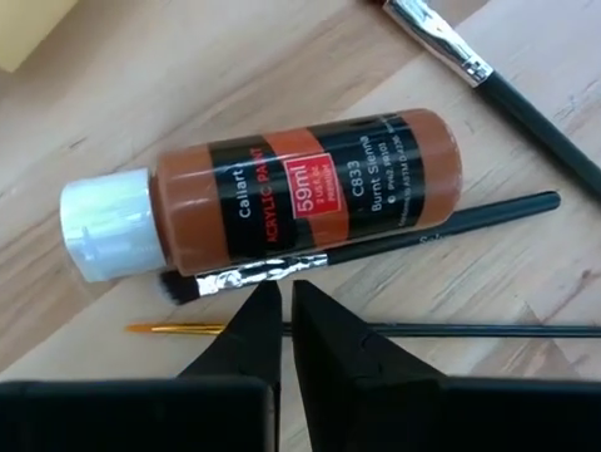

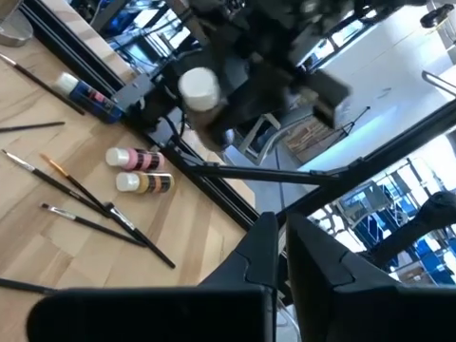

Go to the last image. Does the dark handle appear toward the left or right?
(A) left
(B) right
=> A
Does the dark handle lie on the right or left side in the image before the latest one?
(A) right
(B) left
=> A
